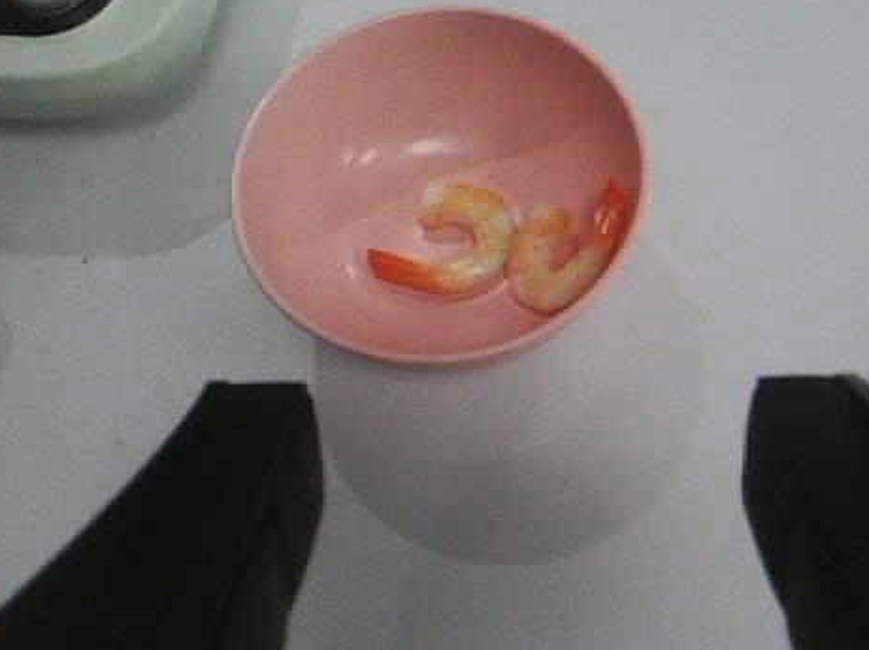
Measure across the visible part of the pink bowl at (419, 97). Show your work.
Physical size ~ 13.2 cm
Opposite edges: (232, 185), (643, 185)
Size in the image = 643 - 232 = 411 px
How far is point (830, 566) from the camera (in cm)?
8.5
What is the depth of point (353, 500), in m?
0.31
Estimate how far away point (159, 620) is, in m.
0.07
